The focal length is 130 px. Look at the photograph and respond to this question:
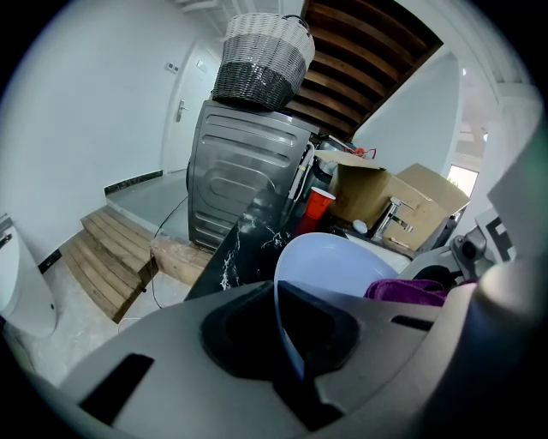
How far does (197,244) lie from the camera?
765 mm

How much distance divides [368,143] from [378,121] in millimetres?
380

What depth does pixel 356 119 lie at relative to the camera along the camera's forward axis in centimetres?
145.5

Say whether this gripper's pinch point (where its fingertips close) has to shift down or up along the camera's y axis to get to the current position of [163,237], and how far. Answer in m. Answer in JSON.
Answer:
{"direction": "down", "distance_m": 0.072}

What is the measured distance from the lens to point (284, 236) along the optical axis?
23.4 centimetres

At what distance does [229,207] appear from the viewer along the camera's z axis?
0.63 m

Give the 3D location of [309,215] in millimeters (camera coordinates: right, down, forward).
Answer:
(101, -9, 375)

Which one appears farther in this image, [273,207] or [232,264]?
[273,207]

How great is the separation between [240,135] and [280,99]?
224mm

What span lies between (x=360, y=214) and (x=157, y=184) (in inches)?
80.98

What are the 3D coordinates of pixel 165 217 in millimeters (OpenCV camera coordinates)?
(-928, -12, 899)

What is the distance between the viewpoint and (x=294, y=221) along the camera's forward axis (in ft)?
1.01

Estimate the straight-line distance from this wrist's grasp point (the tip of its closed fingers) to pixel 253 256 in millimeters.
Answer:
65

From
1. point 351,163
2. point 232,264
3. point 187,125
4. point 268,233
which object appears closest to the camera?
point 232,264

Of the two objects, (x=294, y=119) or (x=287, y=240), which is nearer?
(x=287, y=240)

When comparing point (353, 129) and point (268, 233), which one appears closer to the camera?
point (268, 233)

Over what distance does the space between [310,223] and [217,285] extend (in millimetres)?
274

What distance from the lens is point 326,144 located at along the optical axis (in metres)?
1.32

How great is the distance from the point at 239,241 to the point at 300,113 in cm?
239.1

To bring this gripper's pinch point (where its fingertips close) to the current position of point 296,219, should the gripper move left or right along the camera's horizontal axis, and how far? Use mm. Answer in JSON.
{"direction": "right", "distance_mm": 46}

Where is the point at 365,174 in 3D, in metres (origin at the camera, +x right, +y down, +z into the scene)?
(0.407, -0.201, 0.501)

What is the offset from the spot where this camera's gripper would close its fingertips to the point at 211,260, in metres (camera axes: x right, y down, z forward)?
(-0.081, -0.007, 0.023)

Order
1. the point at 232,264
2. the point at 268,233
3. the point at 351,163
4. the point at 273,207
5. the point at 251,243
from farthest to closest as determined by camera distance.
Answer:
1. the point at 351,163
2. the point at 273,207
3. the point at 268,233
4. the point at 251,243
5. the point at 232,264

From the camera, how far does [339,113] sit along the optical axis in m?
1.49

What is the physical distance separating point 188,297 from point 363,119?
2.43m

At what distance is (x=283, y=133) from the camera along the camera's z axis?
1.555 ft

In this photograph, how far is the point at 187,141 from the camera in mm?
1711
